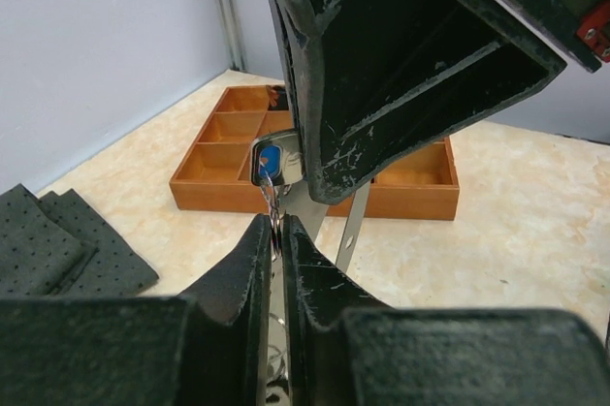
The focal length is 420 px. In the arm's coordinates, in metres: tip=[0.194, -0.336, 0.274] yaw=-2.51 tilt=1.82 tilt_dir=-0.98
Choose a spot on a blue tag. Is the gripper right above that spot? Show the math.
Blue tag: pixel (272, 153)
Spot straight below the gripper: (277, 227)
Error right in the picture: about 0.003 m
Error up in the picture: about 0.002 m
Picture right, in the arm's axes = (cos(yaw), sin(yaw)) = (cos(-2.51), sin(-2.51)) = (-0.807, -0.590)
Picture up, in the arm's axes = (-sin(yaw), cos(yaw)) = (0.590, -0.807)
Move = error right * picture right + error up * picture up = 0.003 * (-0.807, -0.590) + 0.002 * (0.590, -0.807) = (-0.001, -0.003) m
Goal = tip + move = (0.194, -0.336) + (-0.001, -0.003) = (0.193, -0.339) m
Distance to move = sqrt((-0.001)^2 + (-0.003)^2) = 0.003 m
Lined up (within 0.02 m)? 0.003 < 0.02, so yes
